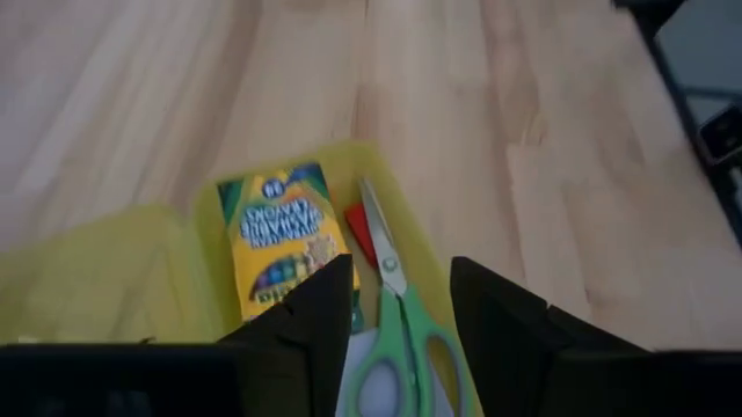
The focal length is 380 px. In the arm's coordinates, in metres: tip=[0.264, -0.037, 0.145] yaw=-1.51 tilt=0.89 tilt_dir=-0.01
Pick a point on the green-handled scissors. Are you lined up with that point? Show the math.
Green-handled scissors: pixel (400, 330)
Where the gripper would land if it went straight down: (369, 362)
Offset right in the image: about 0.020 m
Offset up in the image: about 0.020 m
Image right, in the arm's axes = (cos(yaw), sin(yaw)) = (cos(-1.51), sin(-1.51)) = (0.061, -0.998)
Image up, in the arm's axes = (-sin(yaw), cos(yaw)) = (0.998, 0.061)
Move = offset right * image right + offset up * image up = 0.020 * (0.061, -0.998) + 0.020 * (0.998, 0.061) = (0.021, -0.019) m
New position = tip + move = (0.264, -0.037) + (0.021, -0.019) = (0.285, -0.056) m
Distance to move = sqrt(0.021^2 + (-0.019)^2) = 0.028 m
Lined up (within 0.02 m)? 0.028 >= 0.02, so no
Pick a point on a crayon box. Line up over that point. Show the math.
Crayon box: pixel (276, 236)
Where the gripper would land if it went straight down: (369, 362)
Offset right in the image: about -0.063 m
Offset up in the image: about 0.071 m
Image right, in the arm's axes = (cos(yaw), sin(yaw)) = (cos(-1.51), sin(-1.51)) = (0.061, -0.998)
Image up, in the arm's axes = (-sin(yaw), cos(yaw)) = (0.998, 0.061)
Move = offset right * image right + offset up * image up = -0.063 * (0.061, -0.998) + 0.071 * (0.998, 0.061) = (0.067, 0.067) m
New position = tip + move = (0.264, -0.037) + (0.067, 0.067) = (0.331, 0.030) m
Distance to move = sqrt(0.067^2 + 0.067^2) = 0.095 m
Lined up to begin with (within 0.02 m)? 0.095 >= 0.02, so no
